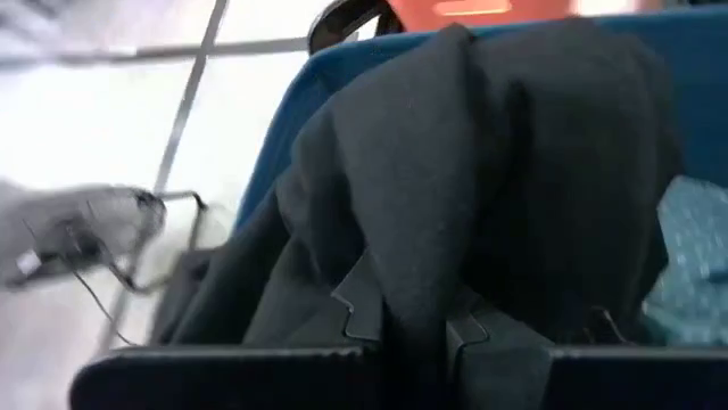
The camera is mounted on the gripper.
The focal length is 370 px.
[INFO] closer: point 374,248 or point 76,265: Point 374,248.
[INFO] extra depth of point 6,100 over point 358,195: 213.8 cm.
[INFO] point 147,129 depth estimate: 172.3 cm.
[INFO] estimated depth of point 585,223: 11.0 cm.
[INFO] depth reading for point 92,26: 215.1 cm.
[INFO] spatial distance point 147,129 to point 374,248: 197.5 cm.
